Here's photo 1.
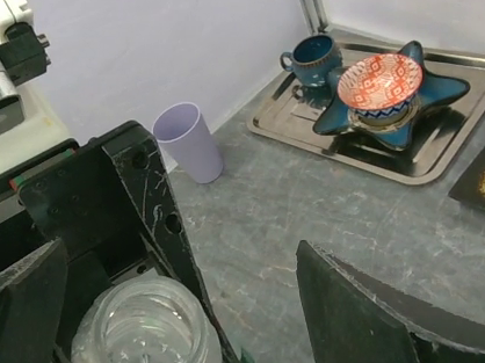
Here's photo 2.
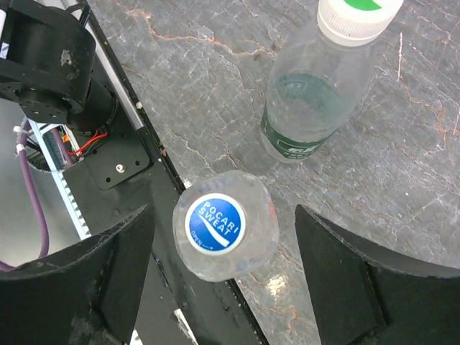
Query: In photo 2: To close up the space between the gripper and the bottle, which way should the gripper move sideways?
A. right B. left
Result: A.
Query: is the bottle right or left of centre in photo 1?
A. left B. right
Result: A.
